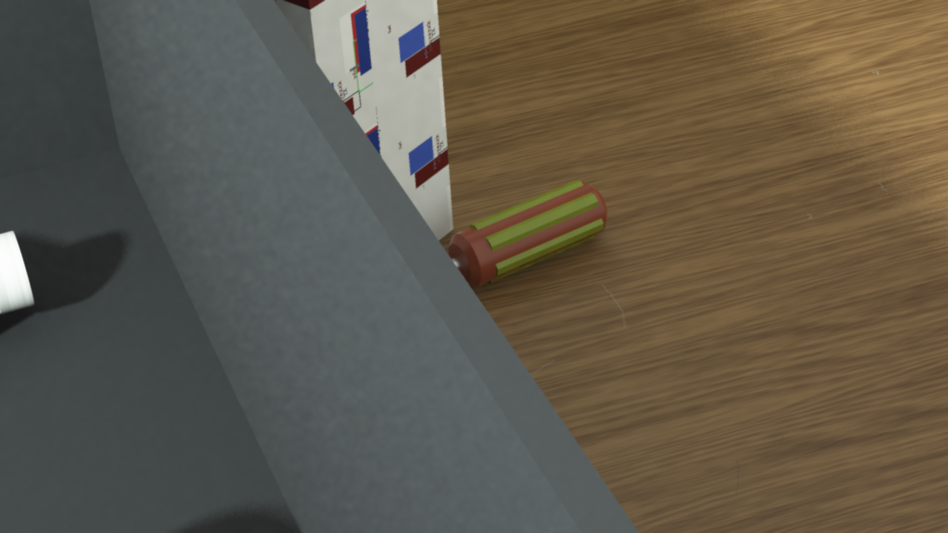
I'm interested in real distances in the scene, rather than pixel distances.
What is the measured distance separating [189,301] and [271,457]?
11.2 centimetres

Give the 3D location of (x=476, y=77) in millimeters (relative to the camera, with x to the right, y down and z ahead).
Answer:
(1, -90, 845)

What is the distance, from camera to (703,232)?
73.8cm

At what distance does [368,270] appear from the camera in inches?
15.80

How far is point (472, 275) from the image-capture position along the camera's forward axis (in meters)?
0.705

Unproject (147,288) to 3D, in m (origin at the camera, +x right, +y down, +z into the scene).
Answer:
(-0.133, 0.009, 0.722)

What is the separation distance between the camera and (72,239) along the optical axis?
75.2cm

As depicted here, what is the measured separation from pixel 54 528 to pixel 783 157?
13.88 inches

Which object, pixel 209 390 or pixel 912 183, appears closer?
pixel 209 390

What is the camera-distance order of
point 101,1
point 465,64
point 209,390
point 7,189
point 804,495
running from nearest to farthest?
point 804,495
point 209,390
point 101,1
point 7,189
point 465,64

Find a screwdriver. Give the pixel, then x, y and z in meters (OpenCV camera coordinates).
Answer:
(528,232), at (0.022, -0.013, 0.710)

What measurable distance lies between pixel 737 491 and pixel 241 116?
0.756 feet

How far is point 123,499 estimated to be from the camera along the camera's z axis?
0.626 m

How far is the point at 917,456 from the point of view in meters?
0.627

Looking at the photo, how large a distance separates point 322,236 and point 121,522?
0.220 m

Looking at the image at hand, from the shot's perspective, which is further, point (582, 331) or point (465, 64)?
point (465, 64)

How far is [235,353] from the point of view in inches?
25.14

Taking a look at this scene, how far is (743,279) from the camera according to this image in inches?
28.02
